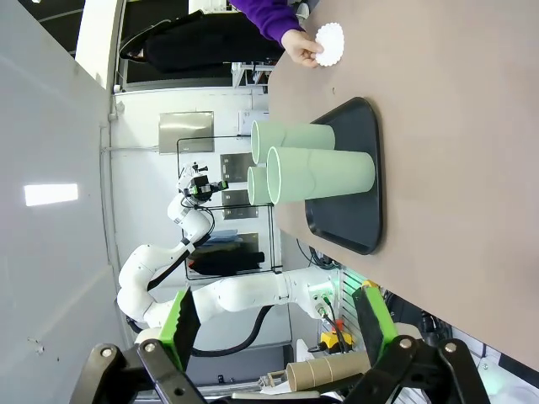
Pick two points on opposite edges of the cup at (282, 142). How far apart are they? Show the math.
Real size ≈ 17.1 cm
Endpoints: (251, 142), (334, 142)
Size in pixels = 334 − 251 = 83 px
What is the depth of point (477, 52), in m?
0.232
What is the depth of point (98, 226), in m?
3.520
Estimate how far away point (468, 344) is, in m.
0.420
